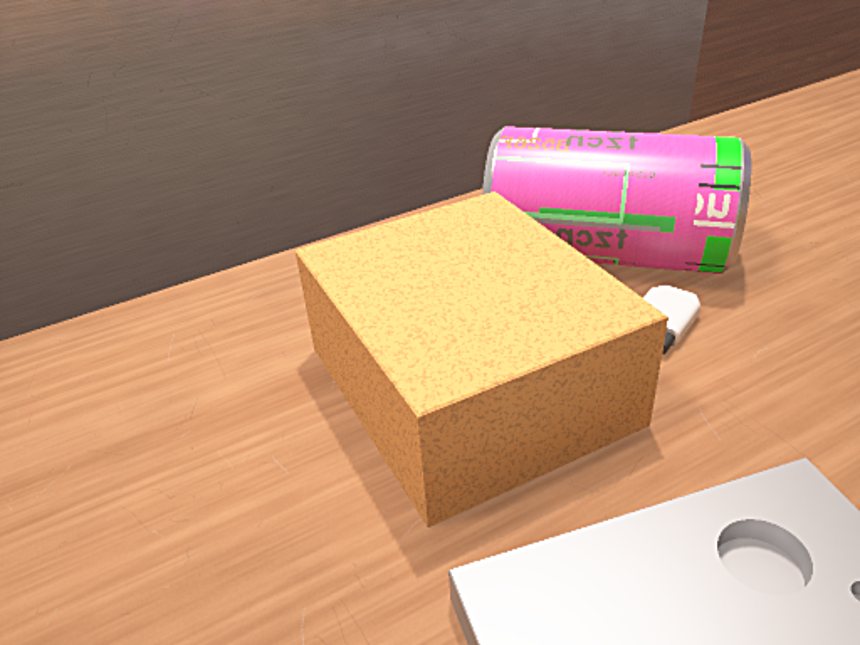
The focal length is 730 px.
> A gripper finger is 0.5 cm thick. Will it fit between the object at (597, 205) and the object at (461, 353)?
Yes
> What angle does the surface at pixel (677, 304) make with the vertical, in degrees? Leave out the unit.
89
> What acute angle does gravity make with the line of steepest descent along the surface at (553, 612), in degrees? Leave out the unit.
90
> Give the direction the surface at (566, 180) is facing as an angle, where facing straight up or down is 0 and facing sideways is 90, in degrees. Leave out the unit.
50
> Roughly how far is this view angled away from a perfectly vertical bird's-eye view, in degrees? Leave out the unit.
53
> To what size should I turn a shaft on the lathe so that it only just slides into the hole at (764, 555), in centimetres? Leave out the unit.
2.7
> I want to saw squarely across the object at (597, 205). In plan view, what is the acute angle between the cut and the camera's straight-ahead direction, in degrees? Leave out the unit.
15
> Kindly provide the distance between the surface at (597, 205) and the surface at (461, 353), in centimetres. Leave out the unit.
13.6
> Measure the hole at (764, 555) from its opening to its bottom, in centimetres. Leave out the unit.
1.0
